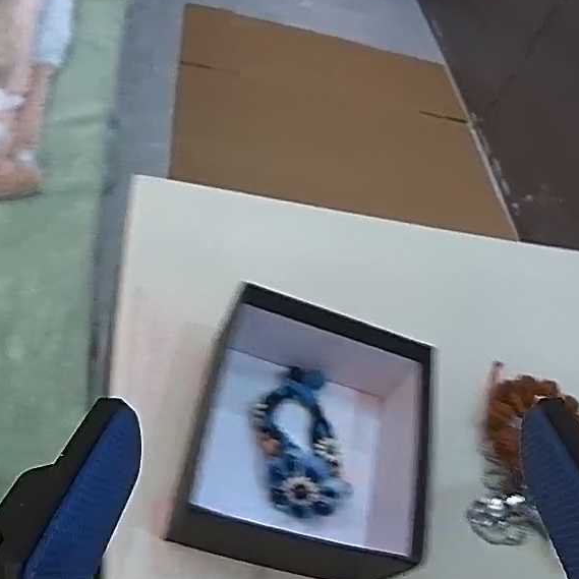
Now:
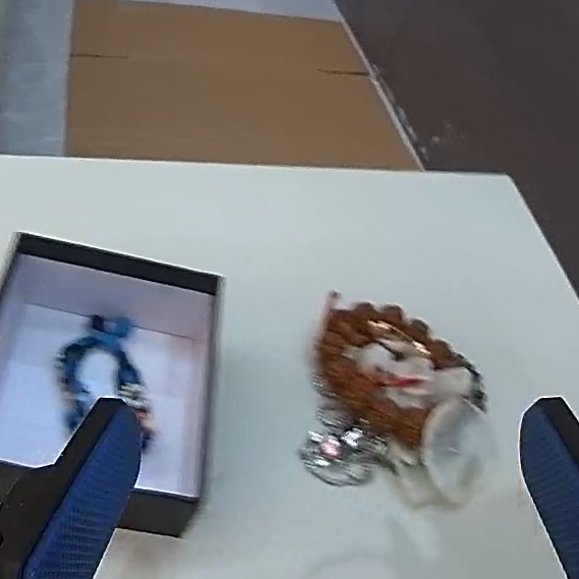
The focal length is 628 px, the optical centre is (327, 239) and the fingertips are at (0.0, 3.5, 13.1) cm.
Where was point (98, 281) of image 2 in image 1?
[310, 336]
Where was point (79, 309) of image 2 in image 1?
[280, 359]
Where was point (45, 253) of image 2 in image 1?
[265, 305]
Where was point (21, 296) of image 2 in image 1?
[234, 344]
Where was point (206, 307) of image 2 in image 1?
[416, 375]
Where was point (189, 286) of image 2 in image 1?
[403, 353]
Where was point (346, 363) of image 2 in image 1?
[514, 432]
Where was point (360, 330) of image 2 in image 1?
[526, 402]
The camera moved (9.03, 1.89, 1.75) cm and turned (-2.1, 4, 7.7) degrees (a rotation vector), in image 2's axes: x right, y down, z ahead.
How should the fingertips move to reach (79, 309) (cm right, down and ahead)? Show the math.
In image 1: (280, 359)
Lens distortion: too large to triangulate
Depth ≈ 31.7 cm
Right of the camera ≈ -13.3 cm
Down from the camera ≈ 3.8 cm
From the fingertips = (right, down, depth) − fingertips = (-13.3, 3.8, 31.7) − (0.0, 3.5, 13.1) = (-13.3, 0.3, 18.6) cm
Between the fingers? no
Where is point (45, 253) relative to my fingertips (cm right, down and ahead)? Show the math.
In image 1: (265, 305)
Lens distortion: too large to triangulate
Depth ≈ 28.3 cm
Right of the camera ≈ -13.7 cm
Down from the camera ≈ 0.7 cm
From the fingertips = (right, down, depth) − fingertips = (-13.7, 0.7, 28.3) − (0.0, 3.5, 13.1) = (-13.7, -2.8, 15.2) cm
Between the fingers? no
